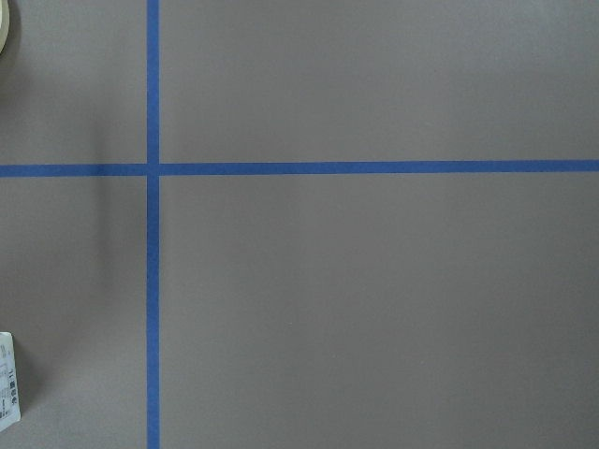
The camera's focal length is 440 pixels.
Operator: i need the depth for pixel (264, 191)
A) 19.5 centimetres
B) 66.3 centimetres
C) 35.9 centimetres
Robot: C
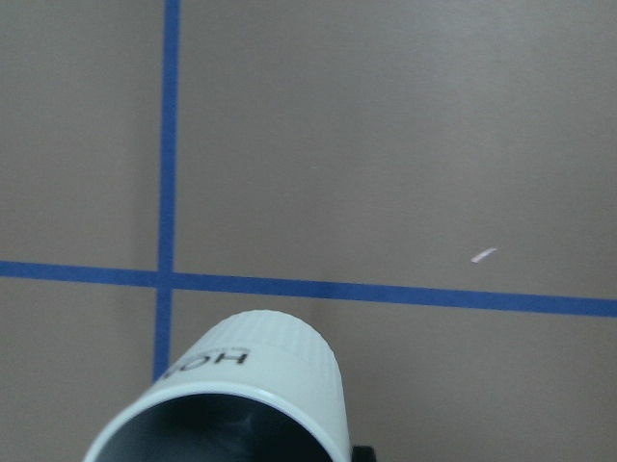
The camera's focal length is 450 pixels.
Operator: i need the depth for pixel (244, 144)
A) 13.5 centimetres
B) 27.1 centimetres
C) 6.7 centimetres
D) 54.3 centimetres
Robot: B
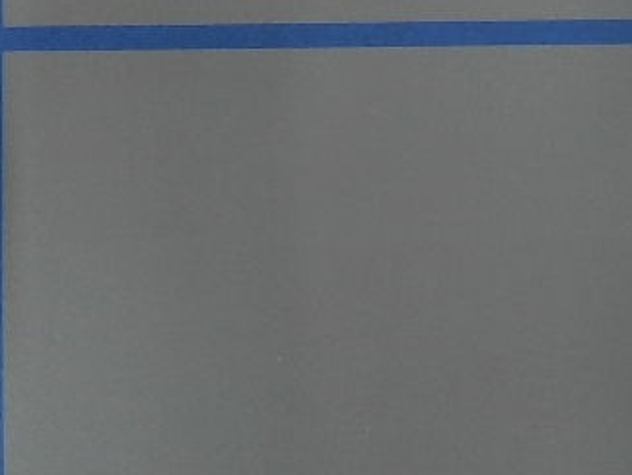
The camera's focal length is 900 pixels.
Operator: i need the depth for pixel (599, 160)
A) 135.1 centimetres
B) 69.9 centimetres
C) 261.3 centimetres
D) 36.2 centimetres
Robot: D
